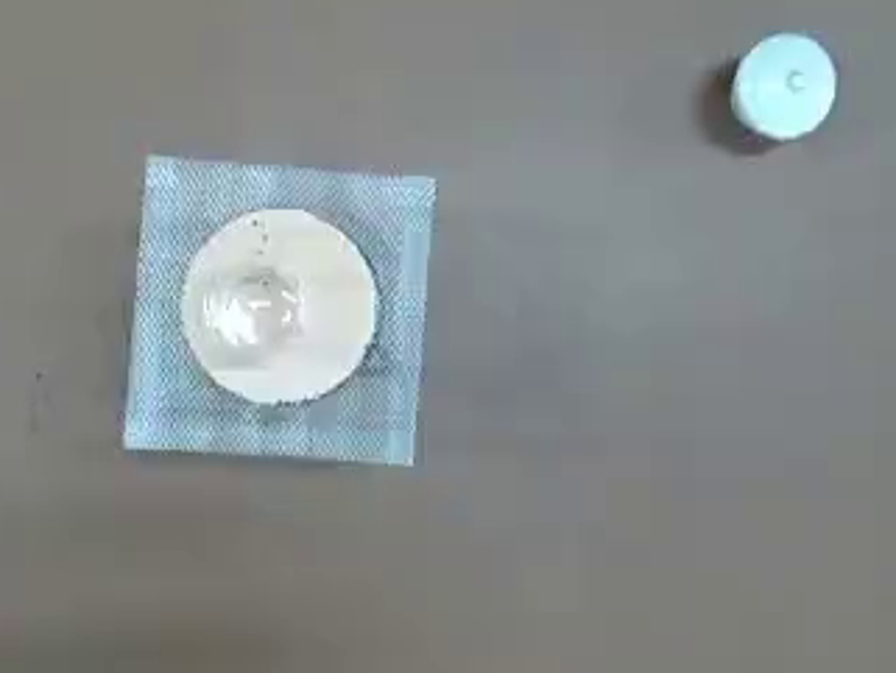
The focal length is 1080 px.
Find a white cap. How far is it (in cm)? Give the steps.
Position in the image: (788, 82)
Endpoints: (784, 34), (784, 141)
Size in pixels = 141 - 34 = 107 px
Actual size ~ 5.2 cm
Depth = focal length * actual size / size in pixels = 1080 * 5.2 / 107 = 52.5 cm
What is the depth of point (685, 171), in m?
0.586
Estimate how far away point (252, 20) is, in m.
0.580
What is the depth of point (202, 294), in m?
0.457
